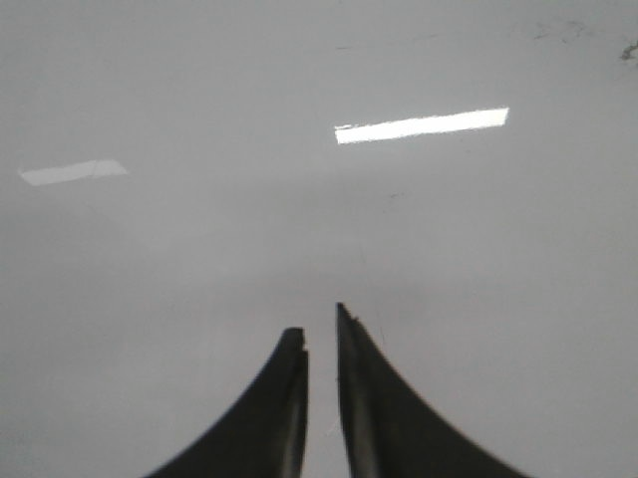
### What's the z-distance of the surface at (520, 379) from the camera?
27.5 centimeters

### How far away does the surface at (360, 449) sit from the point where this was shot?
10.8 centimeters

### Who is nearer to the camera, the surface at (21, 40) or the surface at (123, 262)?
The surface at (123, 262)

